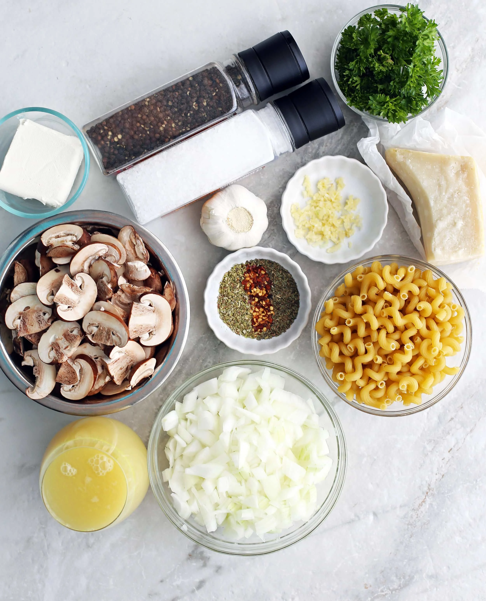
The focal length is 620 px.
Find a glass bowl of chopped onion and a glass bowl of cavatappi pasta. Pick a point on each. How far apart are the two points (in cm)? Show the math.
Glass bowl of chopped onion: at (247, 457), depth ~ 48.3 cm
Glass bowl of cavatappi pasta: at (392, 335), depth ~ 48.9 cm
Gap in the image plane ~ 14.8 cm
Depth gap = 48.9 - 48.3 = 0.6 cm
Total distance = sqrt(gap in the image plane**2 + depth gap**2) = sqrt(14.8**2 + 0.6**2) = 14.8 cm
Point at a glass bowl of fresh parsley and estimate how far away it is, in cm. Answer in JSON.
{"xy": [390, 62], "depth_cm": 50.2}
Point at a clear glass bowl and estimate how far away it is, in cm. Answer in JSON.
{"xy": [254, 541], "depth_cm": 51.8}
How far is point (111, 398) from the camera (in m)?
0.473
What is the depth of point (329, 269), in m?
0.563
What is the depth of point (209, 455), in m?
0.489
